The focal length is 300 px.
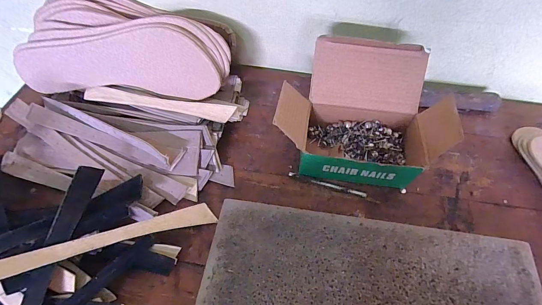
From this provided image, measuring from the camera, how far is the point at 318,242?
0.278 m

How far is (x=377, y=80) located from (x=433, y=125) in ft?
0.242

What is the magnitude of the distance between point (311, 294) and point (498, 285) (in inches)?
6.55

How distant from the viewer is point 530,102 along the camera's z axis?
0.411 metres

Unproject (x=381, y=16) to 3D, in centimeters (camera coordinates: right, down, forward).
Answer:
(12.9, -15.8, 34.5)

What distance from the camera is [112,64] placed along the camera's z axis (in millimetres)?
351

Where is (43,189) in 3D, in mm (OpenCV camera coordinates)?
(-242, 40, 315)

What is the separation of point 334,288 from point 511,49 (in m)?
0.344

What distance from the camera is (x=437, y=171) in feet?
1.116

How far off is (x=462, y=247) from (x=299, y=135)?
0.186m

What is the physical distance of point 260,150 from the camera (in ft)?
1.158

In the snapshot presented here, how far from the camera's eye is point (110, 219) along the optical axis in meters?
0.270

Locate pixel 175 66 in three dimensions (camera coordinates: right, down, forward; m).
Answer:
(-0.108, -0.097, 0.336)

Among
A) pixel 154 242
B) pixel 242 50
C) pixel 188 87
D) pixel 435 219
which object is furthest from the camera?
pixel 242 50

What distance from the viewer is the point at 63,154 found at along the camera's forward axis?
0.326 meters

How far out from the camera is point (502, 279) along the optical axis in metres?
0.264

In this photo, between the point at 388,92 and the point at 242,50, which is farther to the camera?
the point at 242,50

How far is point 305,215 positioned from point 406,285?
4.20 inches

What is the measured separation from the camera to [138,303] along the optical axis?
263mm

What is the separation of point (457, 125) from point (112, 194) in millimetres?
330

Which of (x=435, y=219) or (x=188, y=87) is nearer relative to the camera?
(x=435, y=219)

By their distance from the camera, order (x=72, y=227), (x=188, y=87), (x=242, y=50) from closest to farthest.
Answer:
1. (x=72, y=227)
2. (x=188, y=87)
3. (x=242, y=50)

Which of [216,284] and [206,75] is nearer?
[216,284]
